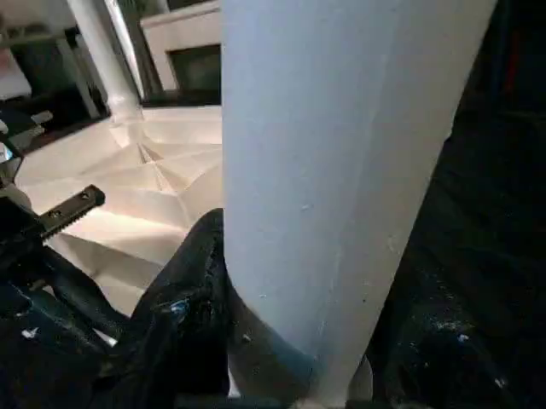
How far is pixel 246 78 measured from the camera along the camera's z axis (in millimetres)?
50

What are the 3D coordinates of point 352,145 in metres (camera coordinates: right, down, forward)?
(0.012, -0.009, 0.048)

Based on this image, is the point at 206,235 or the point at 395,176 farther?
the point at 206,235

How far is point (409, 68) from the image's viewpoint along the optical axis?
0.043 meters

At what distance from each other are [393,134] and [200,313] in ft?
0.151

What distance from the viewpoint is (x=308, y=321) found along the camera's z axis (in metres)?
0.066

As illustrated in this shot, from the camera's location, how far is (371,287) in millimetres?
64

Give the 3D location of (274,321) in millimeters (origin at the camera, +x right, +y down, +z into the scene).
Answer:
(1, 23, 69)

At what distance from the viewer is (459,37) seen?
0.042 metres

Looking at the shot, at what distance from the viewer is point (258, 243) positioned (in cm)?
6.2

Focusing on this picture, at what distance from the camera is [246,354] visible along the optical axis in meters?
0.077

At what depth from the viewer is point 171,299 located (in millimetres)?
62

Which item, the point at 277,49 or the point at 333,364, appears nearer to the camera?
the point at 277,49

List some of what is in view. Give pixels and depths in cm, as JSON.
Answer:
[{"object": "leg", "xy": [341, 170], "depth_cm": 5.0}]

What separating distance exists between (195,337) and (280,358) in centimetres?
2.1

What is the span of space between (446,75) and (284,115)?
0.023 metres
